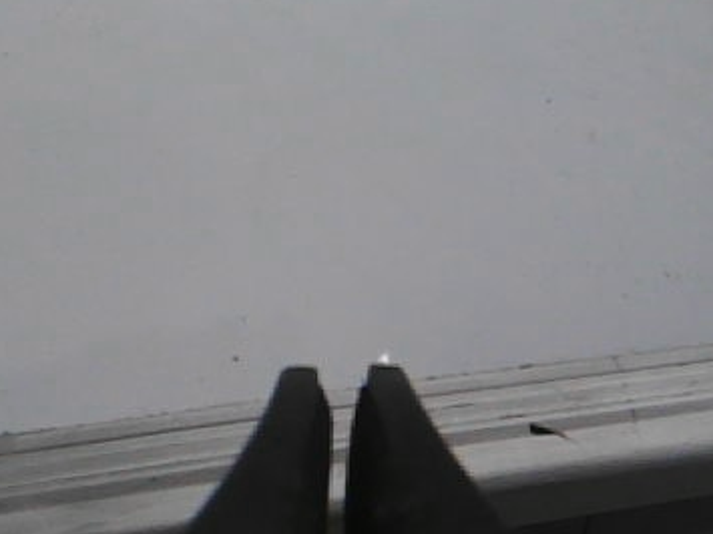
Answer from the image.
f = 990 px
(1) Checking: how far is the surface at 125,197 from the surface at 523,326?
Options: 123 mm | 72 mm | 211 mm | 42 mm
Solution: 72 mm
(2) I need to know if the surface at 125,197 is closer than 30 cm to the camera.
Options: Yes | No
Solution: Yes
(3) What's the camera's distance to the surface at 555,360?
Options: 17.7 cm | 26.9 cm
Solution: 17.7 cm
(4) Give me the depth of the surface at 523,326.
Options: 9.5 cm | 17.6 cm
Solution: 17.6 cm
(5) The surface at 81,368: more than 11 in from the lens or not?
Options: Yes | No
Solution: No
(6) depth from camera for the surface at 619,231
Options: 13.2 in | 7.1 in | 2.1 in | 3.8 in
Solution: 7.1 in
